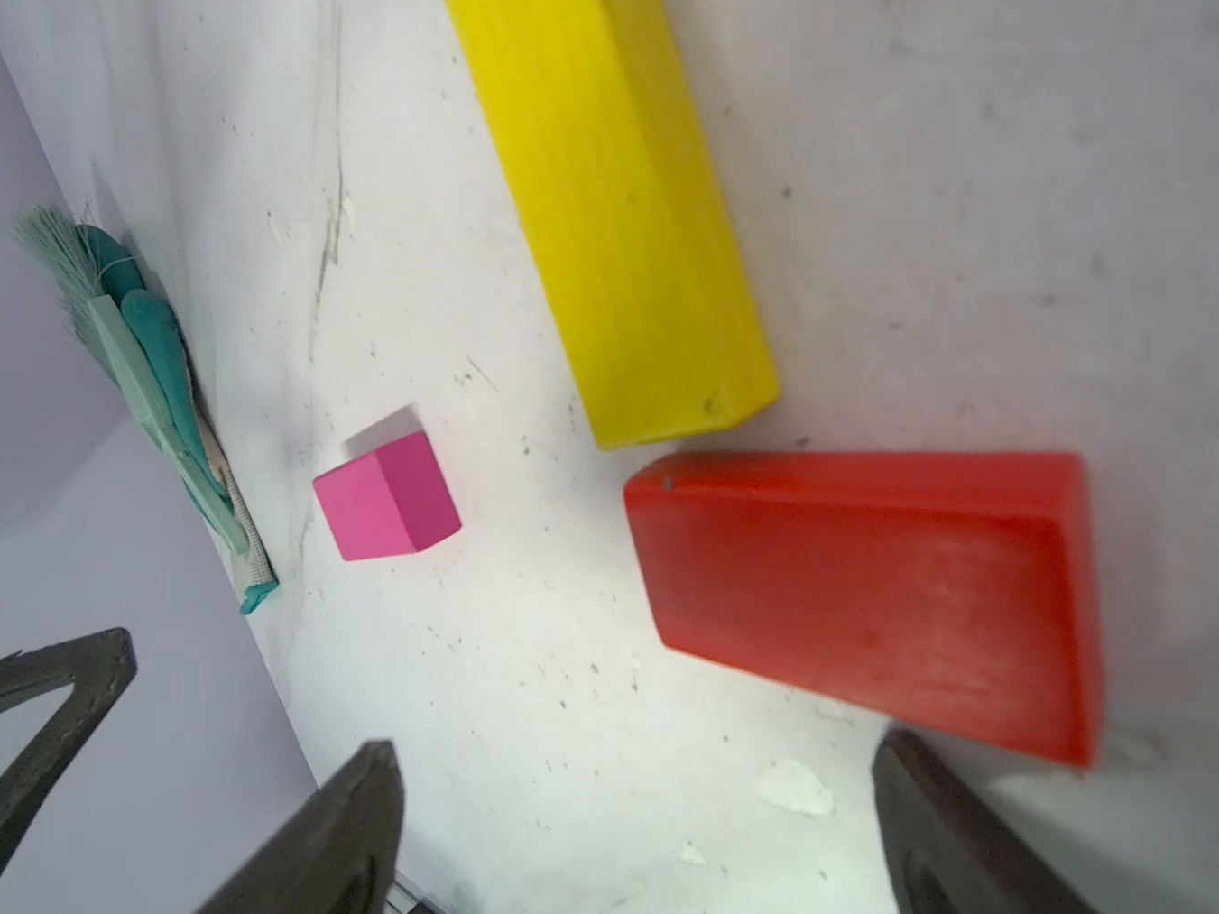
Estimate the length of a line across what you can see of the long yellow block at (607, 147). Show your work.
Real size ≈ 3.0 cm
Edge pixels: (508, 181), (698, 118)
Size in pixels = √((698 − 508)² + (181 − 118)²) = 200 px
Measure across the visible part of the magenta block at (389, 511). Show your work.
Real size ≈ 2.7 cm
Edge pixels: (366, 454), (407, 553)
Size in pixels = √((407 − 366)² + (553 − 454)²) = 107 px
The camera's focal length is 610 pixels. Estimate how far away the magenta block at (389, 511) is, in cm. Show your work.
Distance from the camera = focal length × real size ÷ size in pixels = 610 × 2.7 ÷ 107 = 15.4 cm
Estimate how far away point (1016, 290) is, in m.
0.067
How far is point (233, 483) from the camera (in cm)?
34.3
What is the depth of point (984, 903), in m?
0.067
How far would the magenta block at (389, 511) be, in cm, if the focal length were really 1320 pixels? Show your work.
Distance from the camera = focal length × real size ÷ size in pixels = 1320 × 2.7 ÷ 107 = 33.3 cm
